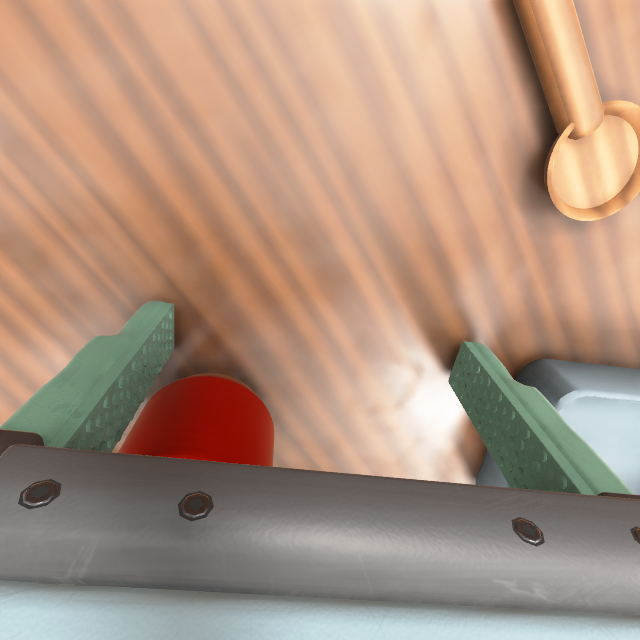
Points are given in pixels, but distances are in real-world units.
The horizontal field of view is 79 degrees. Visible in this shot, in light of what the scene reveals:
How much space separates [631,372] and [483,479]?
0.08 metres

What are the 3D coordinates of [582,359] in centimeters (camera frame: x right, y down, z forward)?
(11.3, 1.7, 16.6)

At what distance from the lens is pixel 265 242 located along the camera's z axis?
0.450 ft

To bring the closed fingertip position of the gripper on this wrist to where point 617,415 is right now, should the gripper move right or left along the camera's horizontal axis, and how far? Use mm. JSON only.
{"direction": "right", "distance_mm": 135}

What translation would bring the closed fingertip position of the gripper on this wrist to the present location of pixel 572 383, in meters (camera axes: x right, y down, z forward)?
(0.093, 0.014, -0.010)

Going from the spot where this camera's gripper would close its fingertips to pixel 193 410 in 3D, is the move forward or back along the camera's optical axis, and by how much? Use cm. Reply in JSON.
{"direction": "back", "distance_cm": 2.9}

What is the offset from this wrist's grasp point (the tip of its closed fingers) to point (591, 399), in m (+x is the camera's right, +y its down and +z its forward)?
(0.120, 0.025, 0.019)

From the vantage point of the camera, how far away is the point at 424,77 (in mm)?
121

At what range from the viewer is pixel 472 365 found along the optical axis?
5.62 inches

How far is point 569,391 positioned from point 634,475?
3.89 inches

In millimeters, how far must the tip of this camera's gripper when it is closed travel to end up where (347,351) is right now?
12

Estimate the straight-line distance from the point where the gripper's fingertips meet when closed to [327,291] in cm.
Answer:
2.2

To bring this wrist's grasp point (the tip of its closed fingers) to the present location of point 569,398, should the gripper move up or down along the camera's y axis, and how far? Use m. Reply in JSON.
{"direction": "down", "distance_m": 0.018}

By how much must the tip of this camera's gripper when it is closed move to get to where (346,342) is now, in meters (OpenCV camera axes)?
(0.011, -0.001, 0.003)

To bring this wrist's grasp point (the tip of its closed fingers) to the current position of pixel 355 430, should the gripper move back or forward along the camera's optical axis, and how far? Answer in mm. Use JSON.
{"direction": "forward", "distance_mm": 20}

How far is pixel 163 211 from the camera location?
0.429 ft

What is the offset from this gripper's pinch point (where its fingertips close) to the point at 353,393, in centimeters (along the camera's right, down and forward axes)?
(1.4, 2.2, 1.2)

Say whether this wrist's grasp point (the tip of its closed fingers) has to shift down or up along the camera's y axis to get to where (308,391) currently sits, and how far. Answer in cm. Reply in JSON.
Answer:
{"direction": "down", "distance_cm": 2.0}

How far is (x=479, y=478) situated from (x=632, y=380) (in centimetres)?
7.5

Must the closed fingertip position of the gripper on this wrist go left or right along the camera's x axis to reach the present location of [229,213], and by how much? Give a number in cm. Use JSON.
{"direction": "left", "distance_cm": 3.1}
